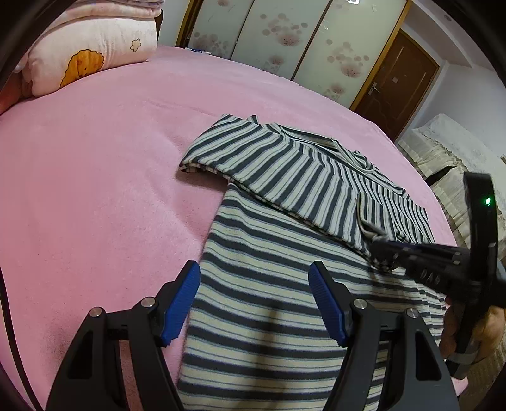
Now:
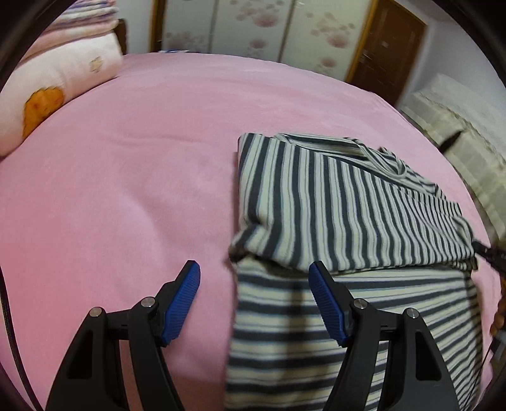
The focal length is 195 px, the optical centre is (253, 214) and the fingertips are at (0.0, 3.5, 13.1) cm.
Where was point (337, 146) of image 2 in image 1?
[314, 138]
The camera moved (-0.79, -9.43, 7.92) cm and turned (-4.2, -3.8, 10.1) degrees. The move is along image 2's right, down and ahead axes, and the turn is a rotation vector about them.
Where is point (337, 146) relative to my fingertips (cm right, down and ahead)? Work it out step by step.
Match in image 1: (314, 138)
Lens distortion: too large to triangulate
Depth by eye ≈ 25.2 cm
Right of the camera ≈ 12.2 cm
Down from the camera ≈ -9.9 cm
Offset = (right, down, depth) - fingertips = (12.2, -9.9, 25.2) - (0.0, 3.5, 13.1) = (12.2, -13.4, 12.1) cm
Between the fingers? no
